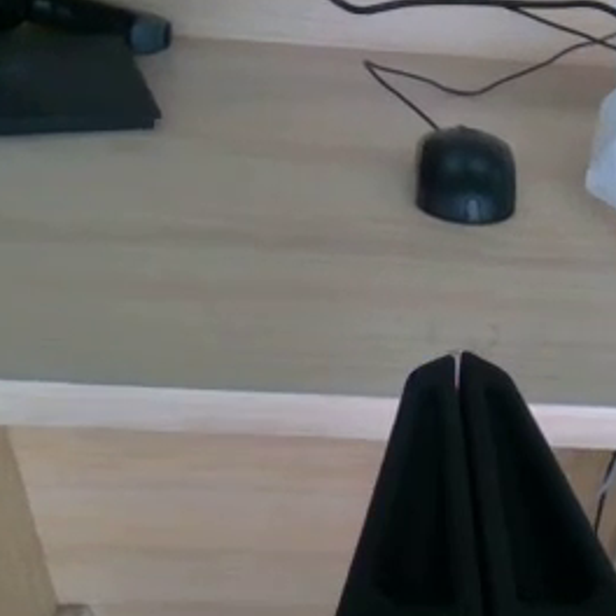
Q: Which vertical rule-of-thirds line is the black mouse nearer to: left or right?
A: right
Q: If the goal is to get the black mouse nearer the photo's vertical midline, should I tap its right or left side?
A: right
